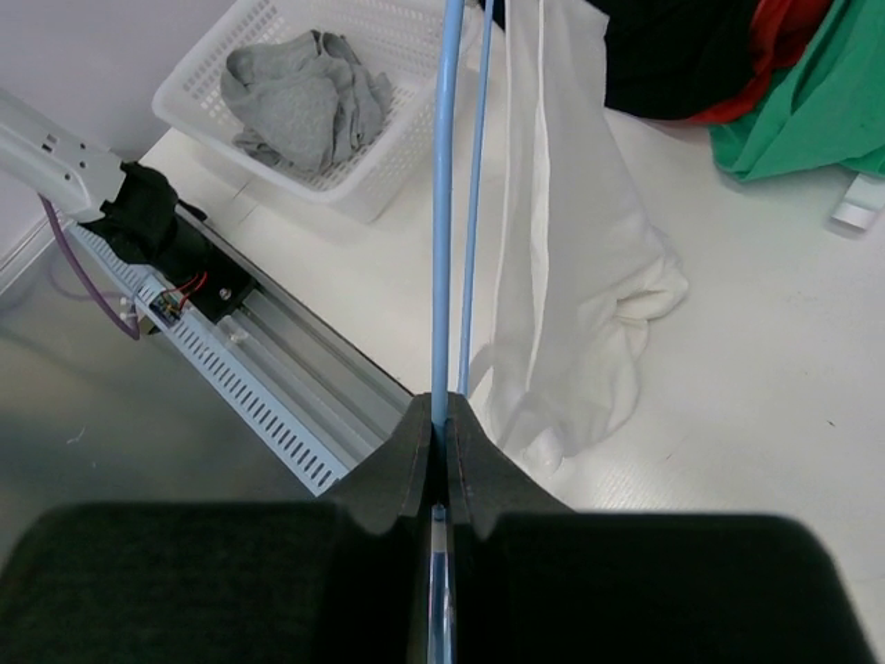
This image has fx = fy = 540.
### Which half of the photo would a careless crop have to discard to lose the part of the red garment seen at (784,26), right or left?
right

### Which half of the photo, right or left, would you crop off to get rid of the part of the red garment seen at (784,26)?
right

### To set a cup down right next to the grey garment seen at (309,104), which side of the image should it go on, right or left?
left

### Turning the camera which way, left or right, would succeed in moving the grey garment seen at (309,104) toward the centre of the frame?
left

